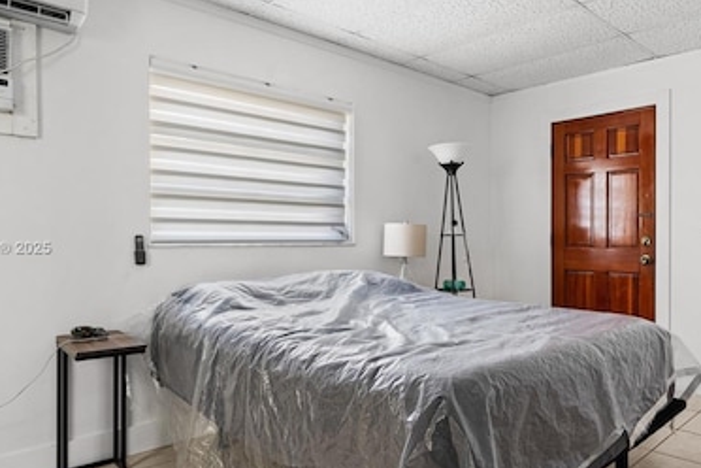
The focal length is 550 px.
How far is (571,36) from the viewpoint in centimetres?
357

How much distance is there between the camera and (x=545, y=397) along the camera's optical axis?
1.62 meters

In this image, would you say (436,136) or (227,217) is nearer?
(227,217)

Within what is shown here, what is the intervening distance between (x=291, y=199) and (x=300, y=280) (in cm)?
72

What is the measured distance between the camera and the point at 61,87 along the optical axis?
2.82 m

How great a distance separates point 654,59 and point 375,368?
3.59 meters

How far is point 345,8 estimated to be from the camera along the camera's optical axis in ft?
10.8

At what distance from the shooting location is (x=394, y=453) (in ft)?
4.74

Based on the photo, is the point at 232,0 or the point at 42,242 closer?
the point at 42,242

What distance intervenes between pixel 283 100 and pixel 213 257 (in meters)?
1.13

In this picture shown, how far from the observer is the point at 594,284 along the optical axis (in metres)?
4.28

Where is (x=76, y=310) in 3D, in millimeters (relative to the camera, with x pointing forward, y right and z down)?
(2853, -1326, 379)

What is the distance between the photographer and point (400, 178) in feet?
14.1

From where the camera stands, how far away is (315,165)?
12.5 ft

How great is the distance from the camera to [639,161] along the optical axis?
13.1ft

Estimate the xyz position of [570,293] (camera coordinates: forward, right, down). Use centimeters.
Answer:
(444, 187, 50)

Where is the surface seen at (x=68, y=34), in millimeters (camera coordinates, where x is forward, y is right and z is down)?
(2841, -1334, -953)

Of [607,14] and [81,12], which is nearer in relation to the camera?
[81,12]

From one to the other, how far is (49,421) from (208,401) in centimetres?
97

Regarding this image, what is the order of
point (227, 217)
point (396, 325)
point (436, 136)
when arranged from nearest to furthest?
1. point (396, 325)
2. point (227, 217)
3. point (436, 136)

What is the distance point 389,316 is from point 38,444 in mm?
1752

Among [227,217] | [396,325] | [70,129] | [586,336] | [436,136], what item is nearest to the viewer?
[586,336]

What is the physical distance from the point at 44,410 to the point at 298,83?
2335mm
